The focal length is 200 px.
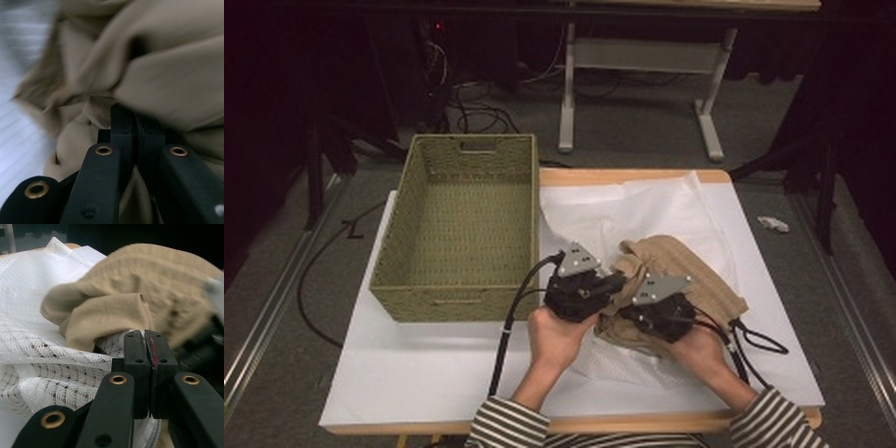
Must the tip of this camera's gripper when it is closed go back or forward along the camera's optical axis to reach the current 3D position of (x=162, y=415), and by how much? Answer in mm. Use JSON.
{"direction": "back", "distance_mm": 31}

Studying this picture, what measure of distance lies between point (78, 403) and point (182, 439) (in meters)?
0.07

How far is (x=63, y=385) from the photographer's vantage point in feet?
0.41

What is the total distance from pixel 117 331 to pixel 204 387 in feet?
0.26

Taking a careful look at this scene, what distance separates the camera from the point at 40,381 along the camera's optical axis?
13.3cm

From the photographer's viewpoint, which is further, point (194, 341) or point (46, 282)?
point (46, 282)

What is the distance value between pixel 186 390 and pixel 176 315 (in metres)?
0.11

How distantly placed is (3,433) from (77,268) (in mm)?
327

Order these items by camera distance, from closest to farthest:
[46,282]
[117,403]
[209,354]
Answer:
[117,403] < [209,354] < [46,282]

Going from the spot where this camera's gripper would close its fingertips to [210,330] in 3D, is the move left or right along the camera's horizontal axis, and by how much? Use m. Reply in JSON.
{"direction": "right", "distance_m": 0.053}

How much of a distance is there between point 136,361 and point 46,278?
0.34 meters

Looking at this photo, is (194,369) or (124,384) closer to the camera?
(124,384)

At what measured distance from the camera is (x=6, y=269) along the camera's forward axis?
0.36 m

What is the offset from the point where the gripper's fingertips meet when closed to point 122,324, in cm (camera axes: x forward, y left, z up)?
(2.5, 0.8, 1.5)

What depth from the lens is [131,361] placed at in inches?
3.14

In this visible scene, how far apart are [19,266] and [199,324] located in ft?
1.14

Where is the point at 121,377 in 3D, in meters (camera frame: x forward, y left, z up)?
(0.073, -0.004, -0.015)

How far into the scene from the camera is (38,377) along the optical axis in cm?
14.0

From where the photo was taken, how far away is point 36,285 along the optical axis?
350 mm

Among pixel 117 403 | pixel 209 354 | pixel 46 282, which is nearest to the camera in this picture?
pixel 117 403

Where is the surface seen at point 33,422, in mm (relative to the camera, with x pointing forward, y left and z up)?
(56, 21, -24)

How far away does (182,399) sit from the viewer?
0.206 ft

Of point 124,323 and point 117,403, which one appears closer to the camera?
point 117,403

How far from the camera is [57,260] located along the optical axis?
1.392ft

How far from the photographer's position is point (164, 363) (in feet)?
0.26

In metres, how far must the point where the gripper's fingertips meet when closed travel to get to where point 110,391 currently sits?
0.05

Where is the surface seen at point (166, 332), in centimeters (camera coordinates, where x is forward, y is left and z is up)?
(16.1, -4.4, 0.3)
